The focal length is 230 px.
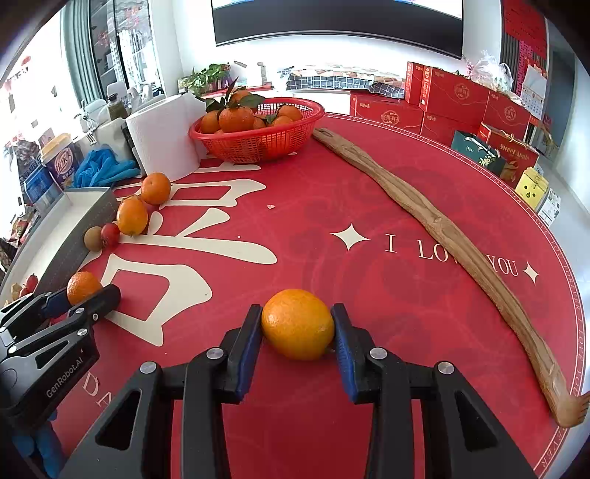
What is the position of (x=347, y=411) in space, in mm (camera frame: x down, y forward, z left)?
(81, 93, -25)

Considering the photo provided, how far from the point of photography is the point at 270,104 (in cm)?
29.4

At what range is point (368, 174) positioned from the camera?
0.220m

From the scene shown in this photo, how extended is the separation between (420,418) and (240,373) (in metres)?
0.099

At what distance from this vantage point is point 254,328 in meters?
0.095

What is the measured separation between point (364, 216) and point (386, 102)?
4.059 feet

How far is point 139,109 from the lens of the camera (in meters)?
0.246

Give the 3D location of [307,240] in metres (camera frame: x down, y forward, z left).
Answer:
(-0.009, 0.167, -0.008)

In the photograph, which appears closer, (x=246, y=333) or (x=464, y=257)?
(x=246, y=333)

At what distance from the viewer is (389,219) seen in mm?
178

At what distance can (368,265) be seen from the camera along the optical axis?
15.0 cm

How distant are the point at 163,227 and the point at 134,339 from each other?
0.109 metres

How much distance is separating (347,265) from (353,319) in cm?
4.0

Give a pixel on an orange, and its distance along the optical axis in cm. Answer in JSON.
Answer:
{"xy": [297, 324], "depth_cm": 9.6}

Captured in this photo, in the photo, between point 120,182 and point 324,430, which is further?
point 120,182

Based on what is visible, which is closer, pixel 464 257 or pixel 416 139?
pixel 464 257

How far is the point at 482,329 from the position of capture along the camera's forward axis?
0.110 m

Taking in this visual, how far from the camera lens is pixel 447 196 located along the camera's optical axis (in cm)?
20.0
